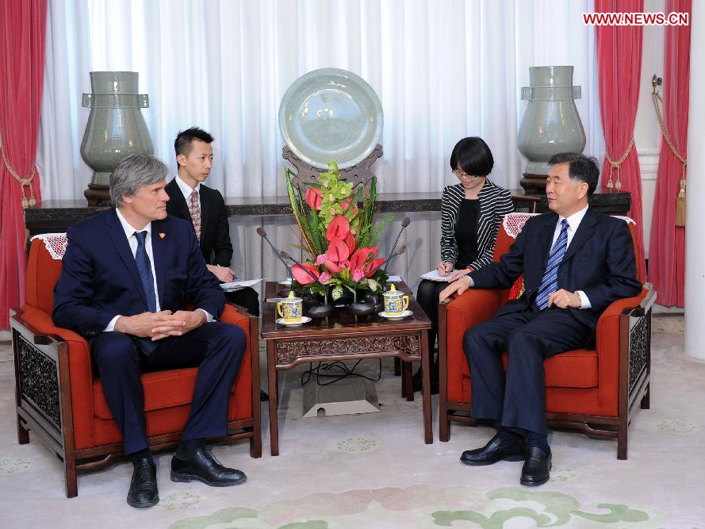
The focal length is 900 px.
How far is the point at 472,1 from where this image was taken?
4.95m

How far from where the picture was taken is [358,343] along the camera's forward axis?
321cm

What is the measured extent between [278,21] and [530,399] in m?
2.67

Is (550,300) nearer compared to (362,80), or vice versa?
(550,300)

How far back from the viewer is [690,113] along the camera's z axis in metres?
4.37

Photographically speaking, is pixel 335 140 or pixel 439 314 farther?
pixel 335 140

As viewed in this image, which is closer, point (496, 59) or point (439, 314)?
point (439, 314)

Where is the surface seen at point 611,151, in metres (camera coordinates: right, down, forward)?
(1.45, -0.63, 5.06)

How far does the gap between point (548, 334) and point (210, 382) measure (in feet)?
3.89

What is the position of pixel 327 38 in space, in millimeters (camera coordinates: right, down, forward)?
(-137, -1218, 4859)

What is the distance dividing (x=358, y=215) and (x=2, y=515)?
1638 millimetres

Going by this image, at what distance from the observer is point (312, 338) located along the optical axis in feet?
10.4

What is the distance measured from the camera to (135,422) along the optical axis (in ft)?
9.52

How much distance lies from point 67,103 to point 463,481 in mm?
2958

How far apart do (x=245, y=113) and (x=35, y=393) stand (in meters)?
2.18

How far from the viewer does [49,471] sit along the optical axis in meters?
3.16

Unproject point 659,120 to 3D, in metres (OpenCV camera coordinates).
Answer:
(1.75, -0.82, 5.15)

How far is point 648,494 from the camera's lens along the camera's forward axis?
9.42 feet

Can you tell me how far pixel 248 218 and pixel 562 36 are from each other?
6.63 feet

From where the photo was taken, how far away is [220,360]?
307 cm

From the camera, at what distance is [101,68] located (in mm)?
4735
